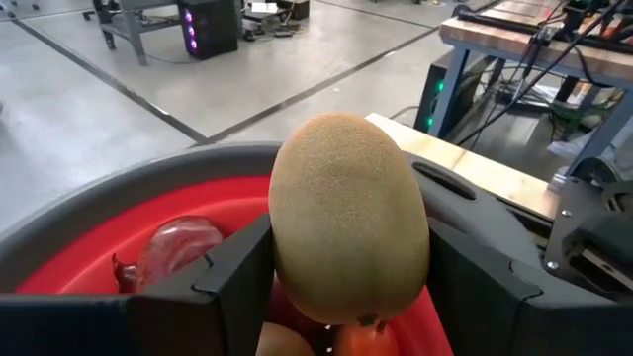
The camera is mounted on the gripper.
<question>What distance is there between the red bowl located at (120, 227) and the brownish-green kiwi located at (348, 212)?</question>
<answer>0.11 m</answer>
<question>Taking depth into account, what's the distance between the surface at (460, 128) and the surface at (135, 131)?</question>
<answer>2.10 m</answer>
<question>Using depth, how far is the surface at (195, 142) from the surface at (83, 135)?</question>
<answer>0.73 m</answer>
<question>Work out how far the red bowl located at (120, 227) is from the camera's viewpoint.</question>
<answer>0.14 m</answer>
<question>Identify the one closer to the camera: the brownish-green kiwi located at (348, 212) or the surface at (73, 87).</question>
<answer>The brownish-green kiwi located at (348, 212)</answer>
<question>Compute the depth of the surface at (83, 135) in camera coordinates.</question>
<answer>2.04 m</answer>
<question>Which is further into the scene, the surface at (439, 230) or the surface at (195, 142)?</question>
<answer>The surface at (195, 142)</answer>
<question>Give the depth of the surface at (135, 131) relative to the camera.</question>
<answer>2.11 m</answer>
